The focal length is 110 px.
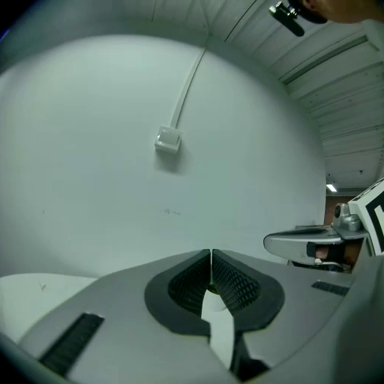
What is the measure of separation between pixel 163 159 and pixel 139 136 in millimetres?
131

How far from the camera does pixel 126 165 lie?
38.7 cm

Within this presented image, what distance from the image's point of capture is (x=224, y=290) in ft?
0.245

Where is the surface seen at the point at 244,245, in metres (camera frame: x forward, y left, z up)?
(0.512, -0.264, -0.281)

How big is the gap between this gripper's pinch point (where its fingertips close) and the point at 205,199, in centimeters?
35.9

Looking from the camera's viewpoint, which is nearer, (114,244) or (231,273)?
(231,273)

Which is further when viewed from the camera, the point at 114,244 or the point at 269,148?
the point at 269,148

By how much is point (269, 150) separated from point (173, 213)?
2.124ft

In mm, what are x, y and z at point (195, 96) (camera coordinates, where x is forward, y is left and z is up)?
(449, -2, 456)

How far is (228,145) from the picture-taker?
491 millimetres

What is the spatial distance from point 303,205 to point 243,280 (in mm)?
1107

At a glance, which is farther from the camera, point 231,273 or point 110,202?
point 110,202

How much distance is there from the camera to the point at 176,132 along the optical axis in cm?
39.2

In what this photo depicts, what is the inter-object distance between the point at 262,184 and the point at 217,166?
0.962 feet

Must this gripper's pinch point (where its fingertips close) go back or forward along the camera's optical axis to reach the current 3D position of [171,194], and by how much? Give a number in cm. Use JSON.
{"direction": "forward", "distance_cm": 32.3}

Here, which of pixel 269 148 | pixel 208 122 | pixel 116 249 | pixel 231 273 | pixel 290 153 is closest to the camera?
pixel 231 273

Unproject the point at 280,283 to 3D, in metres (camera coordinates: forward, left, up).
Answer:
(0.039, -0.046, -0.050)

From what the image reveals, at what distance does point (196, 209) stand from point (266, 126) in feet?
2.204

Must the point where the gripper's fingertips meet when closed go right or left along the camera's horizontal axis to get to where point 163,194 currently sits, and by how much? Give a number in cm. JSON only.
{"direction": "left", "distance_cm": 12.9}

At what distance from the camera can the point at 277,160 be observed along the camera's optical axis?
584mm

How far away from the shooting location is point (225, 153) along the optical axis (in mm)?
487

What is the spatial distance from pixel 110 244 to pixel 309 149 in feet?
5.517

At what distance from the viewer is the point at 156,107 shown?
408 millimetres

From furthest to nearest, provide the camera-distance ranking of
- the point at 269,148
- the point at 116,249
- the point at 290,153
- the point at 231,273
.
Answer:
the point at 290,153, the point at 269,148, the point at 116,249, the point at 231,273

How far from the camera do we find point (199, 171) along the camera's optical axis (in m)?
0.457

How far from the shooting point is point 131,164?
39.2cm

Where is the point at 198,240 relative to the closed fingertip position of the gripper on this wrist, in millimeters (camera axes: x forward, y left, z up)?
(345, 1, -148)
